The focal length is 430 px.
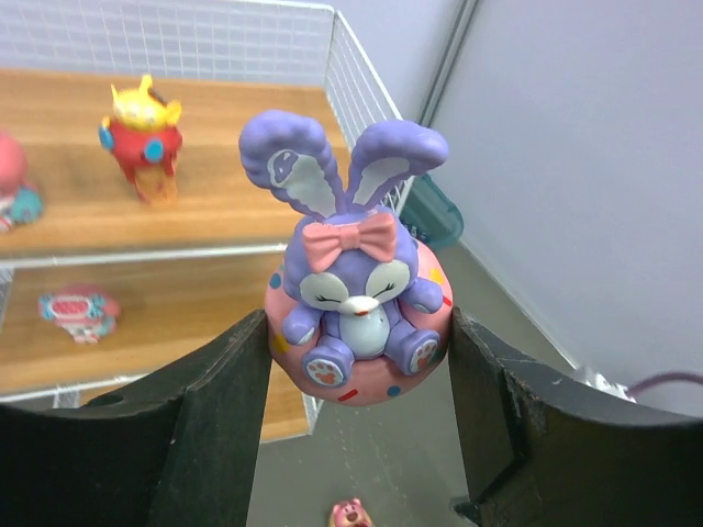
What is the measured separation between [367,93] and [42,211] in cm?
23.0

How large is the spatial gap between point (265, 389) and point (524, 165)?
31.02 inches

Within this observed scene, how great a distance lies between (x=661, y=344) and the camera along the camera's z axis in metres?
0.695

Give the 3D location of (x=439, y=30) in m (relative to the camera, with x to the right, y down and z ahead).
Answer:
(0.157, -0.444, 0.808)

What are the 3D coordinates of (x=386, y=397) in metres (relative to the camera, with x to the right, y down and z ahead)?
(0.009, 0.043, 0.139)

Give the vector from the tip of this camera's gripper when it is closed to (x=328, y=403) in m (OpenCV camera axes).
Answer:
(-0.043, 0.189, 0.491)

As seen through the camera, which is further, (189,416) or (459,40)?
(459,40)

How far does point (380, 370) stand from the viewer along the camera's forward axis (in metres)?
0.132

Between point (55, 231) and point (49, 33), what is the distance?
0.191m

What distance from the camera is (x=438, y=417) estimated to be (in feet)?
2.175

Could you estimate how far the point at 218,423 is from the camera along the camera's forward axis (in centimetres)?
9.1

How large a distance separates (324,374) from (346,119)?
0.293m

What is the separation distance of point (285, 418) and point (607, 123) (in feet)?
2.157

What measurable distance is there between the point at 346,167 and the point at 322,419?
42.0 cm

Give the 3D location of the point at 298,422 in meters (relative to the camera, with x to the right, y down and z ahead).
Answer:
(-0.083, 0.222, 0.602)

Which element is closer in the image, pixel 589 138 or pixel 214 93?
pixel 214 93

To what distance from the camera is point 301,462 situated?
1.907 ft

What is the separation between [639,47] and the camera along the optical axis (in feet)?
1.943

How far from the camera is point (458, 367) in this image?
12.9 centimetres

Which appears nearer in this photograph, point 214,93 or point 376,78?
point 376,78

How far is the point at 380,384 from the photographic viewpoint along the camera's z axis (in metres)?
0.134

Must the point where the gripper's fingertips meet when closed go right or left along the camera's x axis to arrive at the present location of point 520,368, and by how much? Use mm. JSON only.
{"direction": "right", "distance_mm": 34}

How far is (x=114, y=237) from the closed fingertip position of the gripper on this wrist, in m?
0.177

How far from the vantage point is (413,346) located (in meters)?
0.124

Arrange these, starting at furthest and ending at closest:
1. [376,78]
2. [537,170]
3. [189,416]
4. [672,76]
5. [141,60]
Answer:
[537,170], [672,76], [141,60], [376,78], [189,416]

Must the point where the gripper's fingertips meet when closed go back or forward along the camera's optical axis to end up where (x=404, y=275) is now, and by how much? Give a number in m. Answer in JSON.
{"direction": "back", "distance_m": 0.037}

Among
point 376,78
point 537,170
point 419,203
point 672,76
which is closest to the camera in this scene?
point 376,78
